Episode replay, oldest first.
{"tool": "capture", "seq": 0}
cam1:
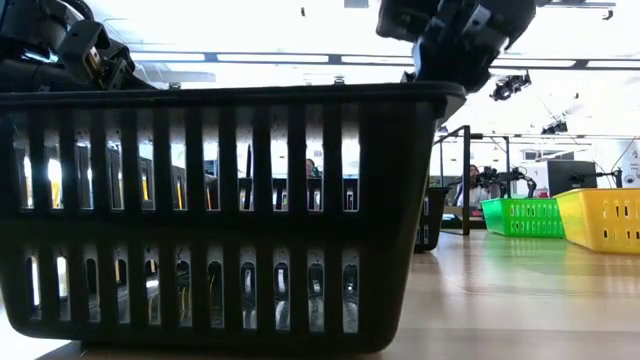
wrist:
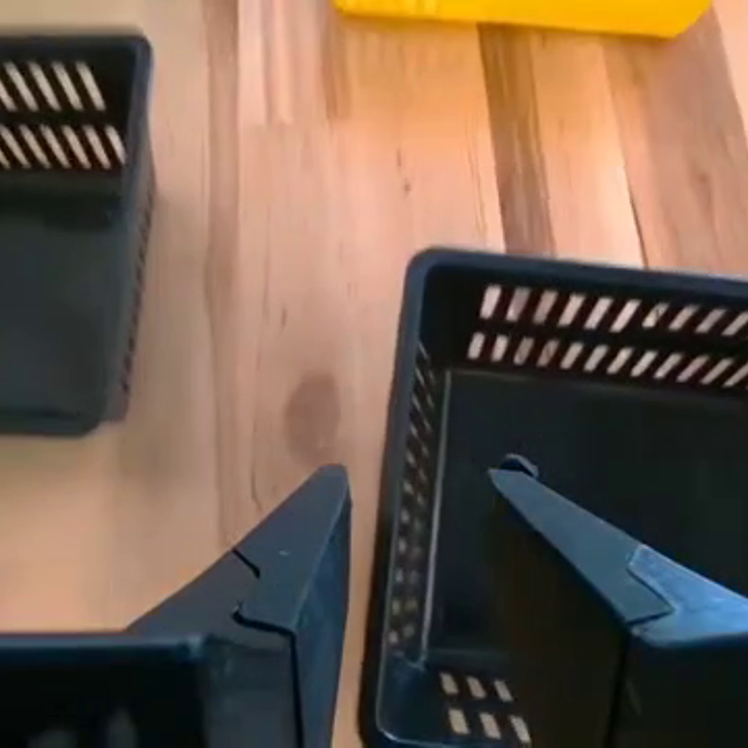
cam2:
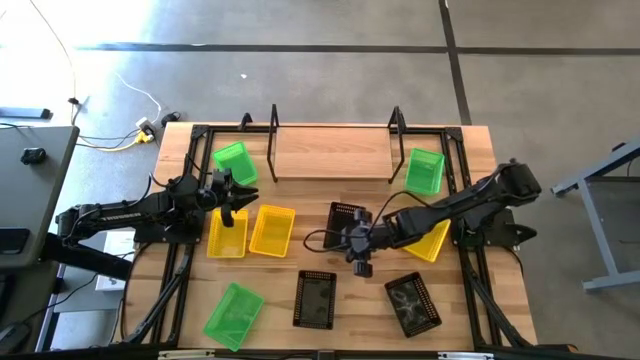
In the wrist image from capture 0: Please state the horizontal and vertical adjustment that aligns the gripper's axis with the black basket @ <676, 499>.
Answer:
Right: 8.3 centimeters; down: 4.8 centimeters
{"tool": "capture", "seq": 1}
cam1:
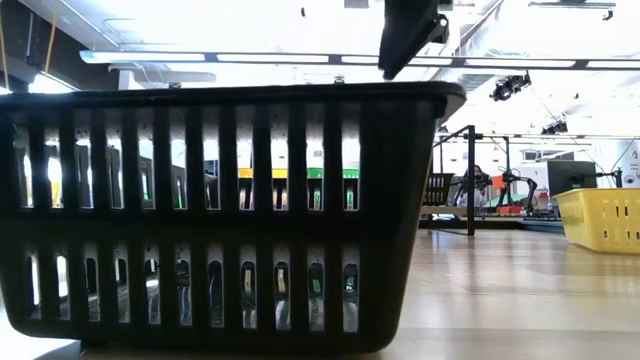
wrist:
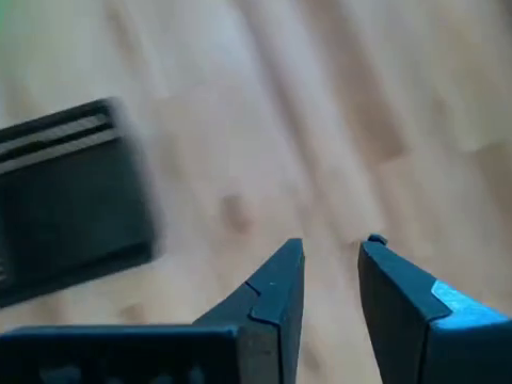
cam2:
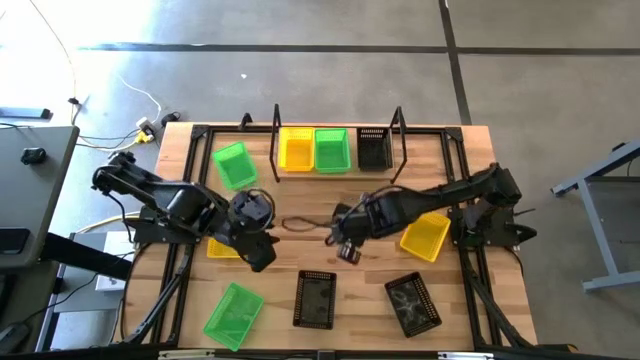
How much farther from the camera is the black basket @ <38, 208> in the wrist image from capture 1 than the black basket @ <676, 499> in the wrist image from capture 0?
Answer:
7.6 centimeters
